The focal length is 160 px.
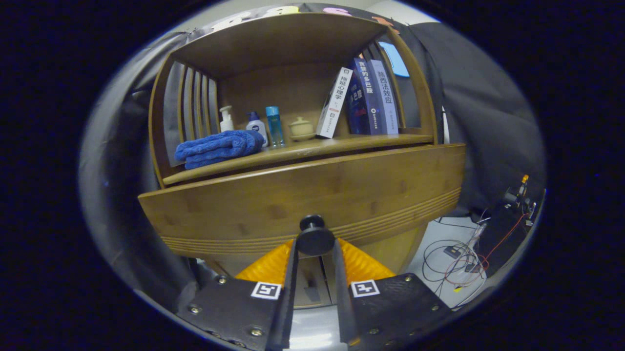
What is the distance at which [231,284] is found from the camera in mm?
63

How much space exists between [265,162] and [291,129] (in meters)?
0.29

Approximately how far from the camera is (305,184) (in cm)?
15.8

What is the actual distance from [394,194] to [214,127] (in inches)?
21.48

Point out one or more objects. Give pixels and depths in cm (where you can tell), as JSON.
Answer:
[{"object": "folded blue towel", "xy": [217, 146]}, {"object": "lidded cup", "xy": [301, 127], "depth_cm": 45.4}, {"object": "white pump bottle", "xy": [226, 119], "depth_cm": 42.4}]

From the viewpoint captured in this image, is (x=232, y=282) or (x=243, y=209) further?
(x=243, y=209)

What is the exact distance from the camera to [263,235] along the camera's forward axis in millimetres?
174

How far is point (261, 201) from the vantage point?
0.16 m

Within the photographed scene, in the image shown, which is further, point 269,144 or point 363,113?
point 269,144

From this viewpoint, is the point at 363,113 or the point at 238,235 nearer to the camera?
the point at 238,235

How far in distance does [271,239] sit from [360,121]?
1.383ft

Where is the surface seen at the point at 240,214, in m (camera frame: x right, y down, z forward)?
(-0.084, 0.043, 0.163)

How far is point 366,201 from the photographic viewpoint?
174mm

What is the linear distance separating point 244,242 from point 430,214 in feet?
0.90

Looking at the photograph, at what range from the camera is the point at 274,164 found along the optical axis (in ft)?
0.77

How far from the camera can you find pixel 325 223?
6.93 inches

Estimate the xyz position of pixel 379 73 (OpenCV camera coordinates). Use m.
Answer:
(0.166, -0.322, 0.295)

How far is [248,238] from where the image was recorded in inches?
6.85
